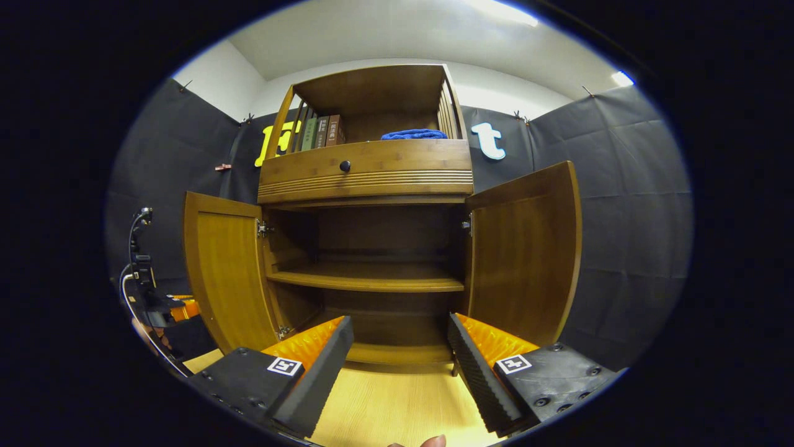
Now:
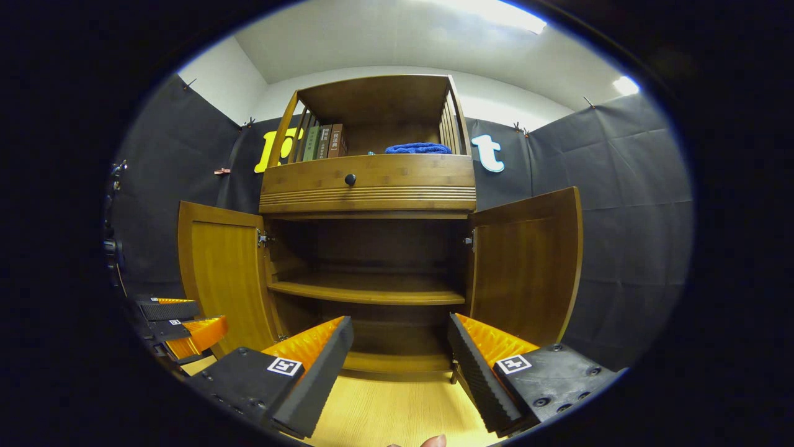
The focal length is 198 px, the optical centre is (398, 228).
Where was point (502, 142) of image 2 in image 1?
[503, 130]
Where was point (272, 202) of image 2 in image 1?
[269, 192]
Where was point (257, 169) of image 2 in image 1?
[257, 163]
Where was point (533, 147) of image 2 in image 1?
[534, 135]
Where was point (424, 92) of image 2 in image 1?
[420, 82]
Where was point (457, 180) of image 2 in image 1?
[453, 163]
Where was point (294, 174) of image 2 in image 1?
[290, 163]
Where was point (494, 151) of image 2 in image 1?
[494, 138]
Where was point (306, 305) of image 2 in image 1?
[306, 294]
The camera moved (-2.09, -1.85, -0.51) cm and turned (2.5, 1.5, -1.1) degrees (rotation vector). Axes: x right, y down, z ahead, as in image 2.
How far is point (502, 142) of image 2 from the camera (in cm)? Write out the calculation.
Same point in image 1: (503, 130)
Lens distortion: too large to triangulate
Estimated depth ≈ 103.8 cm
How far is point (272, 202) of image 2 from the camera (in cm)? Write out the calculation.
Same point in image 1: (269, 192)
Lens distortion: too large to triangulate
Estimated depth ≈ 43.7 cm
